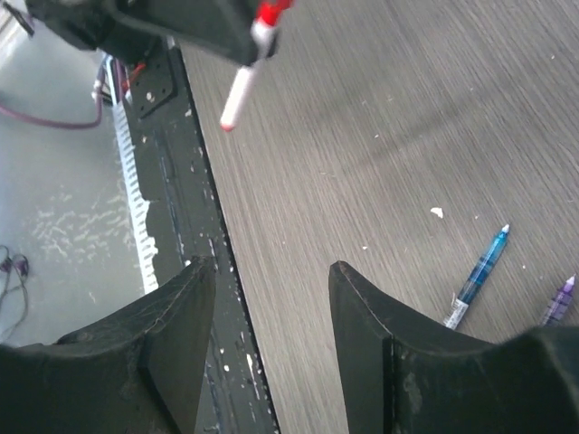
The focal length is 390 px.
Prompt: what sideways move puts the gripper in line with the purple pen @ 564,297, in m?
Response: That's 0.182 metres to the right.

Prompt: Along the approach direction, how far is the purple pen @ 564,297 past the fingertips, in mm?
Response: 37 millimetres.

